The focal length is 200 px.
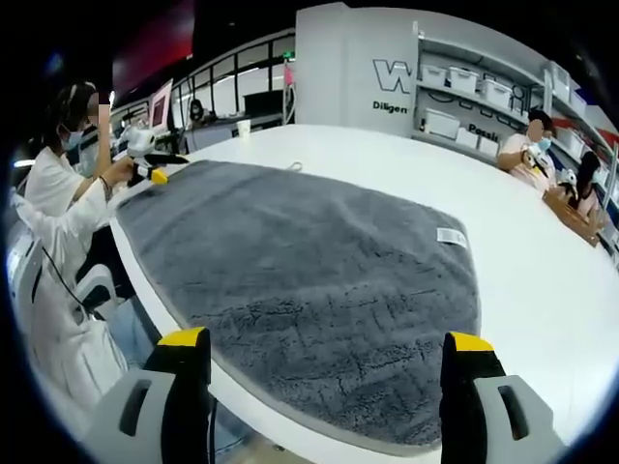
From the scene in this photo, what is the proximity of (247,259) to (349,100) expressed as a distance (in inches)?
112.72

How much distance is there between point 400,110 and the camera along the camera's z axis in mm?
2103

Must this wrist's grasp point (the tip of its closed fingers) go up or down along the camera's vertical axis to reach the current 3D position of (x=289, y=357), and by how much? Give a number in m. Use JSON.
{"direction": "down", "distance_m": 0.028}

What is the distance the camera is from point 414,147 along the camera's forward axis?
74.7cm

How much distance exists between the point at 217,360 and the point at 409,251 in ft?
0.712

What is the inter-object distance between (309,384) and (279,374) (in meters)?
0.022

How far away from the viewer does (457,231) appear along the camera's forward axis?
9.85 inches

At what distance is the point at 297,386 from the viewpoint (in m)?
0.110

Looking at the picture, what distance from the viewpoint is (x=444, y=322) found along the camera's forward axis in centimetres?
14.3

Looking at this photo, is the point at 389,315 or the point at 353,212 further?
the point at 353,212

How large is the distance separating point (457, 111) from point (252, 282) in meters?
2.858

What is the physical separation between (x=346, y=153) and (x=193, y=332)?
0.590m

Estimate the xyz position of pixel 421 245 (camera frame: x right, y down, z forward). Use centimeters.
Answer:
(12.2, 0.7, 22.5)

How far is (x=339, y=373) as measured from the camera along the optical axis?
0.117 m

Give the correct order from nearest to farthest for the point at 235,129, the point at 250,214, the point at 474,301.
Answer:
the point at 474,301 < the point at 250,214 < the point at 235,129

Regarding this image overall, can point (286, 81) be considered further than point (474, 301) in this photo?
Yes

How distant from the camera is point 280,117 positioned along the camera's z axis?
253.0 centimetres

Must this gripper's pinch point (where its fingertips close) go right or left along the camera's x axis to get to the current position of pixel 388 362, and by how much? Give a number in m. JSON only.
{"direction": "right", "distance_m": 0.038}

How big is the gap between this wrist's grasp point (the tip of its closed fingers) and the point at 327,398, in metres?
0.055

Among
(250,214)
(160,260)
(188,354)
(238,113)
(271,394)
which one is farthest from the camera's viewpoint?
(238,113)

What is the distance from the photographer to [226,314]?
0.152m

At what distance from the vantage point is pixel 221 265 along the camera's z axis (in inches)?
7.75

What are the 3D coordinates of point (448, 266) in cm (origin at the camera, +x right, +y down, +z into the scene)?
(14.4, 3.0, 19.5)

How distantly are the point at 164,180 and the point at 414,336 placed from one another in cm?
51.8

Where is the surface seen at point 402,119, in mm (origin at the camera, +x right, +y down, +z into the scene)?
(1074, -1563, 2154)

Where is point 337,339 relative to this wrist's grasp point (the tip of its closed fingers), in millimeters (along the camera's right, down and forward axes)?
(1, 19, 11)

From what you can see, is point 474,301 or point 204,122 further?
point 204,122
